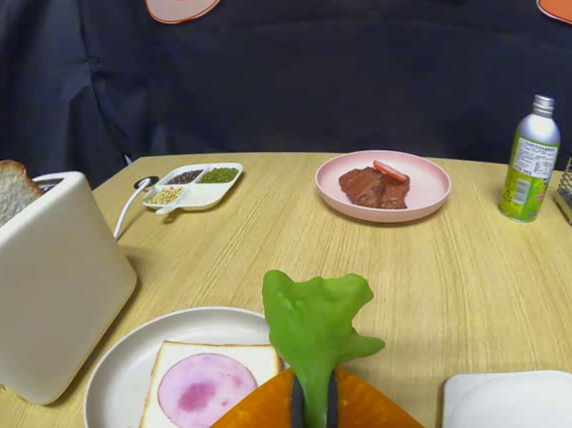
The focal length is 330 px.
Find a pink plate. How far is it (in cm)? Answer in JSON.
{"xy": [429, 187], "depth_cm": 48.4}
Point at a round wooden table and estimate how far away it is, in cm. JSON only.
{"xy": [469, 294], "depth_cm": 30.4}
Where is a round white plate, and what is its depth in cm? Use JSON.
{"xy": [117, 394], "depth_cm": 19.7}
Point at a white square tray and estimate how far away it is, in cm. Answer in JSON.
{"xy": [521, 424], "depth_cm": 16.9}
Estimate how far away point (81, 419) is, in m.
0.183
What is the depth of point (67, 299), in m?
0.218
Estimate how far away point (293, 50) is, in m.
0.598
